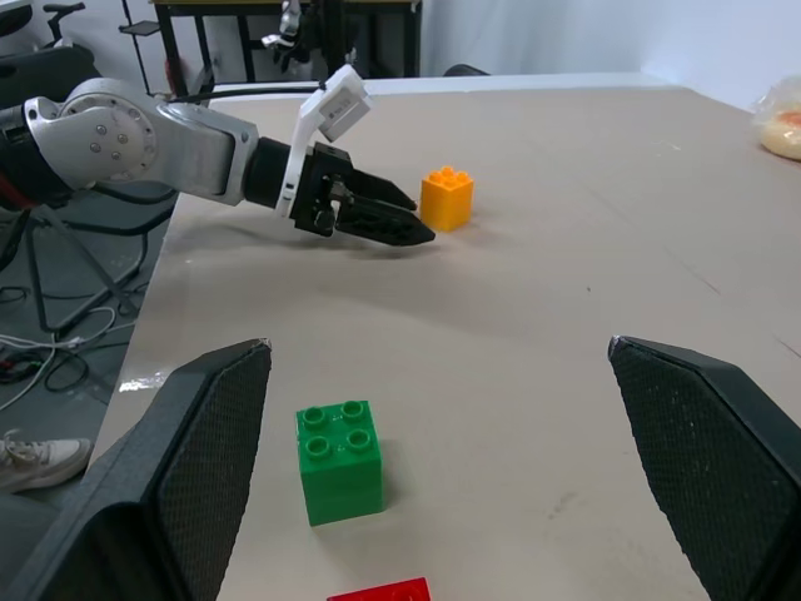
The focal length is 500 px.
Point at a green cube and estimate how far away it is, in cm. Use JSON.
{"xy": [338, 441], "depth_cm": 18.9}
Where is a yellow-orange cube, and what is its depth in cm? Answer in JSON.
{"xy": [446, 194], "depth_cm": 38.8}
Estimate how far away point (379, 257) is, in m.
0.37
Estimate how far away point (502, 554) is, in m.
0.19
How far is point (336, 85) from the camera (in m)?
0.32
